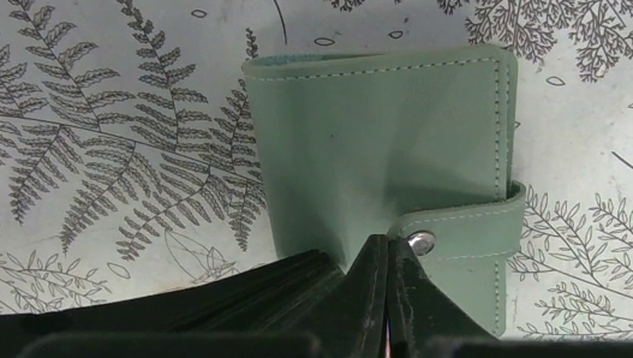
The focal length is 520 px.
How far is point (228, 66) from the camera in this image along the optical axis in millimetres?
164

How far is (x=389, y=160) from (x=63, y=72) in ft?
0.345

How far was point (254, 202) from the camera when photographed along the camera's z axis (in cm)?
18.4

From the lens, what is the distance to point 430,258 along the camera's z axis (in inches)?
6.38

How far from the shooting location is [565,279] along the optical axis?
17.9cm

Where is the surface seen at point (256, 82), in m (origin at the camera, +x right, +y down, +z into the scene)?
(-0.016, -0.027, 0.149)

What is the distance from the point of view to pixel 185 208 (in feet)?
0.620

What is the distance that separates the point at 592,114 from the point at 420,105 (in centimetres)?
5.8

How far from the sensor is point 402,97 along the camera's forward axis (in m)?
0.141

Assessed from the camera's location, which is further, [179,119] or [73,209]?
[73,209]

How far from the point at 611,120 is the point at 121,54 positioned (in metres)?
0.153

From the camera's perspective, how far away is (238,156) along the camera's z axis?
177 millimetres

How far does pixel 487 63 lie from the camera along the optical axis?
0.434 ft

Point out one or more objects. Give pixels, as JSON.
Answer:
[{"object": "metal snap", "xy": [422, 242]}]

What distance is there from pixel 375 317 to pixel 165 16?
116 mm

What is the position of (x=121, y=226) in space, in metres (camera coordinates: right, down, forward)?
(-0.068, 0.017, 0.197)

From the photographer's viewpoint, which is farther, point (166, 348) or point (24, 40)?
point (24, 40)

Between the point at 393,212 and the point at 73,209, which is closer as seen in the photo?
the point at 393,212
